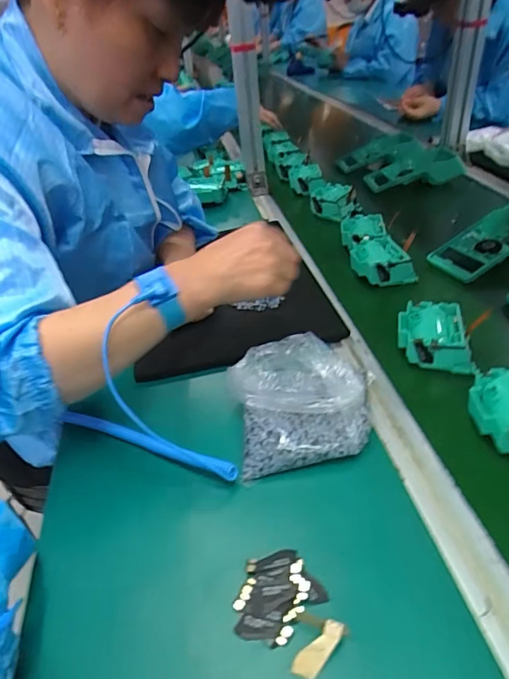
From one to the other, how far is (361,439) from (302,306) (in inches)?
9.41

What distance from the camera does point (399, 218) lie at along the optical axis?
1.082 m

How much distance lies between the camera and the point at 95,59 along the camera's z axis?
440 millimetres

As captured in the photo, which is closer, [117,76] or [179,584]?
[179,584]

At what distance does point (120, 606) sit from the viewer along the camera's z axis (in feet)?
1.060

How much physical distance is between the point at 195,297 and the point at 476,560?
0.301 meters

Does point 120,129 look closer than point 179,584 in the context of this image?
No

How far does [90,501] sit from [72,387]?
0.344 feet

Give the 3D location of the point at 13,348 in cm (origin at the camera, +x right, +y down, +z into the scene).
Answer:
(-18.2, 0.7, 34.3)

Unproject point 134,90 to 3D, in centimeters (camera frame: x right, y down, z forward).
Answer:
(-12.7, -26.3, 48.3)

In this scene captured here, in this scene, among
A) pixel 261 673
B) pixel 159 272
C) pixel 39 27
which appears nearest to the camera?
pixel 261 673

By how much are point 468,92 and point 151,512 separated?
1075 mm

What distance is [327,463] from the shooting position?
404mm

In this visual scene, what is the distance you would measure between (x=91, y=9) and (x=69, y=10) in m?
0.021

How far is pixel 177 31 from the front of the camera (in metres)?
0.452

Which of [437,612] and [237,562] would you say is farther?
[237,562]

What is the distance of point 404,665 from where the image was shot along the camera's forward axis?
27.7 centimetres

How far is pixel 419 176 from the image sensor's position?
94.6 cm

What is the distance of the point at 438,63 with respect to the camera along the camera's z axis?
157.8cm

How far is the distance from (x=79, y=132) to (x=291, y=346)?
1.055 feet

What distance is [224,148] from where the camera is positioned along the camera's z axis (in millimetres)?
1304

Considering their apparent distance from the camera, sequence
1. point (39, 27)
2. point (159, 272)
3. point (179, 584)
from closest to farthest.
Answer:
point (179, 584) < point (159, 272) < point (39, 27)

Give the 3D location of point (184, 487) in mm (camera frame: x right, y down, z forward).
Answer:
(-61, 128, 396)
